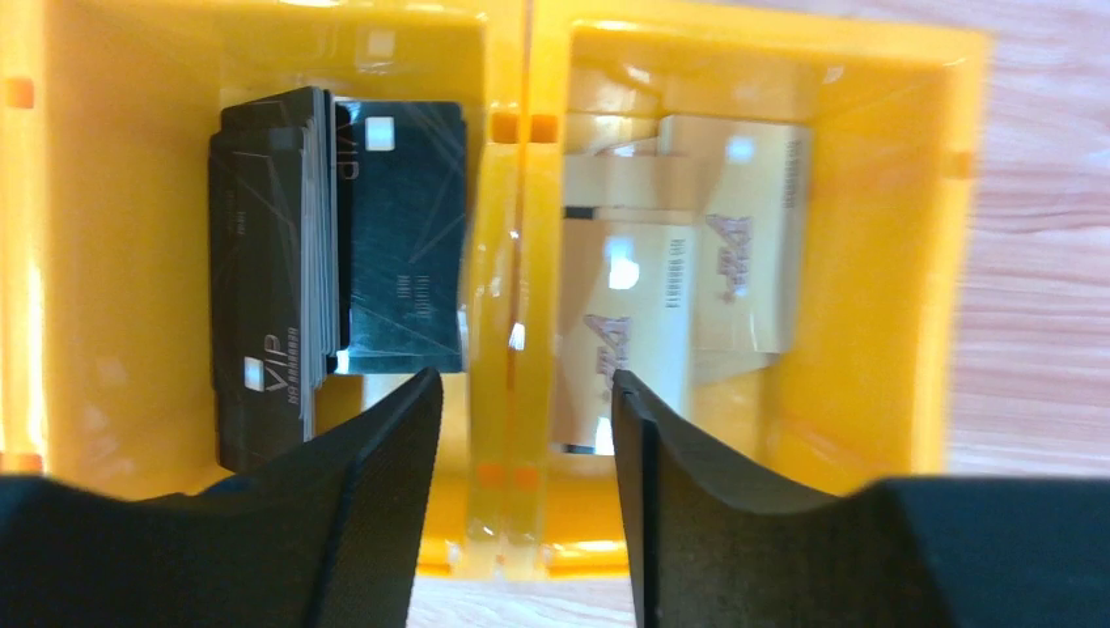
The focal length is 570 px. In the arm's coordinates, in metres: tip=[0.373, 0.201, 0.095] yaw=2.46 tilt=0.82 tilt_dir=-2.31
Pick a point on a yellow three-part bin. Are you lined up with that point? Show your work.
Yellow three-part bin: pixel (125, 71)
Spot straight below the gripper: (527, 384)
Error right in the picture ≈ -0.106 m
Error up in the picture ≈ 0.083 m
Picture right, in the arm's axes = (cos(yaw), sin(yaw)) = (cos(2.46), sin(2.46)) = (-0.777, 0.630)
Picture up, in the arm's axes = (-sin(yaw), cos(yaw)) = (-0.630, -0.777)
Move = error right × picture right + error up × picture up = -0.106 × (-0.777, 0.630) + 0.083 × (-0.630, -0.777) = (0.030, -0.131) m
Target = tip + move = (0.373, 0.201) + (0.030, -0.131) = (0.403, 0.070) m
Length of the move = √(0.030² + (-0.131)²) = 0.134 m
Lined up (within 0.02 m)? 0.134 ≥ 0.02, so no
